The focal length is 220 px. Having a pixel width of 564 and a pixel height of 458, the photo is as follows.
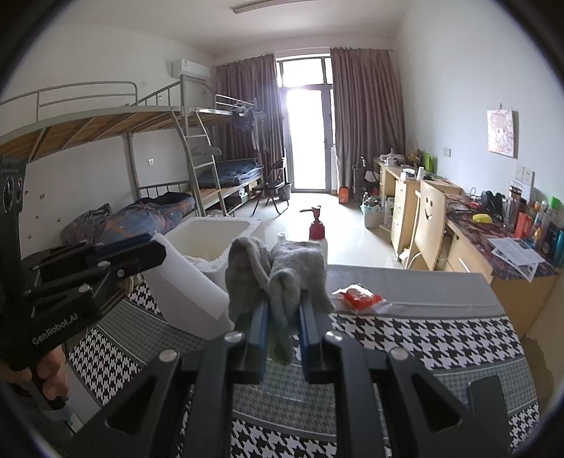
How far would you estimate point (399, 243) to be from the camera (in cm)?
166.3

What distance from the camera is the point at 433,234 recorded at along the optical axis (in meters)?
0.880

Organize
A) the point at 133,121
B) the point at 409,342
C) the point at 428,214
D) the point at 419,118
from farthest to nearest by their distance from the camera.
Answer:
1. the point at 419,118
2. the point at 133,121
3. the point at 428,214
4. the point at 409,342

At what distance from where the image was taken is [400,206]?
1608mm

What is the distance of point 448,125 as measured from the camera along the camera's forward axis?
4.372 ft

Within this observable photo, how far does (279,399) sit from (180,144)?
3419 millimetres

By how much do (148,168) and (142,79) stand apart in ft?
4.184

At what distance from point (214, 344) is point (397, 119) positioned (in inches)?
148.68

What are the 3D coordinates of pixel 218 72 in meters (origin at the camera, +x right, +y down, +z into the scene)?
(-1.202, -3.147, 3.022)

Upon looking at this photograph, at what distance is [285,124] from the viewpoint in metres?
3.339

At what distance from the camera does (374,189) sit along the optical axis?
272.6 cm

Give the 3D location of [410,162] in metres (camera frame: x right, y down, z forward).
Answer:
(1.582, -0.962, 2.198)

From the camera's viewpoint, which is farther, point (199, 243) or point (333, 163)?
point (333, 163)

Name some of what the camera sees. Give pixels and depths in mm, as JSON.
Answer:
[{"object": "red packet", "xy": [359, 299], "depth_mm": 364}, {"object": "crumpled grey cloth", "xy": [282, 275], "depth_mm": 105}, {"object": "roll", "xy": [187, 278], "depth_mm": 139}, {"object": "houndstooth cover", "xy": [423, 335], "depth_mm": 288}]

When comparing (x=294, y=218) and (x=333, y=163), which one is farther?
(x=333, y=163)

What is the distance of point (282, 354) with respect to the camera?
10.3 cm

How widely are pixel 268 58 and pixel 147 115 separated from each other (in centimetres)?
266.0

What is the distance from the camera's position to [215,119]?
2480 mm
